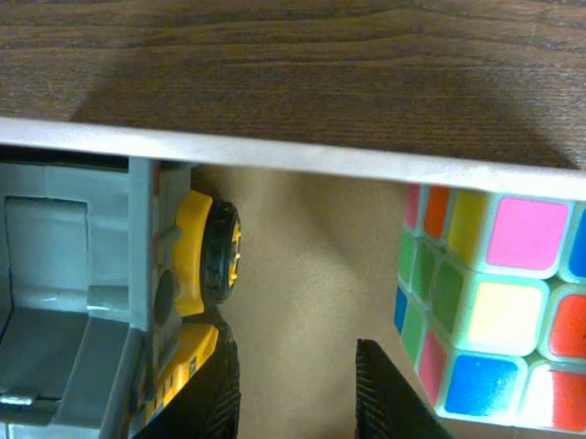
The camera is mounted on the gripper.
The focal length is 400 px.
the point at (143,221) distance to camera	8.1cm
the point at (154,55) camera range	13.5cm
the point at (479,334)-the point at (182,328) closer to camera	The point at (479,334)
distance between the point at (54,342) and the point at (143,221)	3.4cm
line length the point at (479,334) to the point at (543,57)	10.0cm
